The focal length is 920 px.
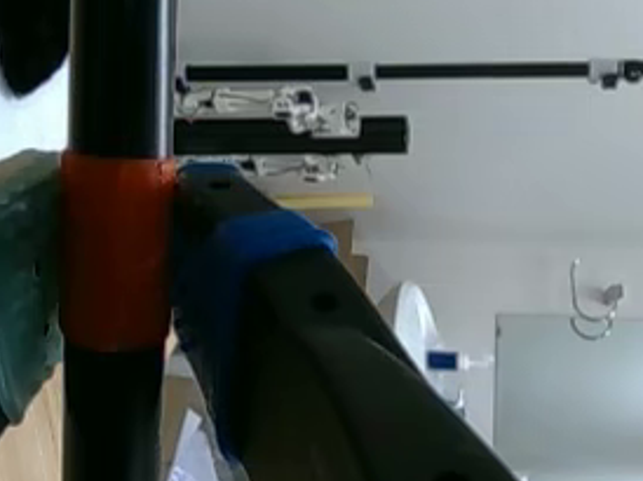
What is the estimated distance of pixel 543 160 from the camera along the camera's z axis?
2322 mm

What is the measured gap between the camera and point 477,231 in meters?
2.59

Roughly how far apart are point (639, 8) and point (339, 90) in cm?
67.2

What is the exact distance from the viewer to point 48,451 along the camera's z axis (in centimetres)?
53.3

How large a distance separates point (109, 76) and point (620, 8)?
1.93 m

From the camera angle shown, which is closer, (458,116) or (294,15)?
(294,15)

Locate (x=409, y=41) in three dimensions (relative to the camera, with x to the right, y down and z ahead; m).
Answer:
(0.187, -0.435, 2.009)

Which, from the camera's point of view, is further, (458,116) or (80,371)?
(458,116)

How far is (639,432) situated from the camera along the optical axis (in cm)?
265.7

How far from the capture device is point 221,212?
10.9cm

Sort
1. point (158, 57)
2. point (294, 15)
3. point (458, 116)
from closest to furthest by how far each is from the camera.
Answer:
point (158, 57) → point (294, 15) → point (458, 116)

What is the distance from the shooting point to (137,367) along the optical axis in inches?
4.60

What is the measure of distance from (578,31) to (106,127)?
77.18 inches

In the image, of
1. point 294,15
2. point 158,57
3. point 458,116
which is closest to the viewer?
point 158,57

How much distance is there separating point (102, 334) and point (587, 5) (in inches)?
75.57

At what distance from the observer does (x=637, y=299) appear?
101.57 inches

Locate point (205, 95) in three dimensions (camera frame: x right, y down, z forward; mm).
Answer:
(-253, -315, 1959)

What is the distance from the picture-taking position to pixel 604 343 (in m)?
2.61

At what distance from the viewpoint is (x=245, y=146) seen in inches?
79.23

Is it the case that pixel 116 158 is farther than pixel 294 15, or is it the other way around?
pixel 294 15

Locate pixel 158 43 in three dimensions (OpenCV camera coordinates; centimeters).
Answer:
(-2.0, -2.4, 10.9)

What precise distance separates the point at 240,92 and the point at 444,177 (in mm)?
692

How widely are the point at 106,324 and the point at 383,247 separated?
8.427 feet
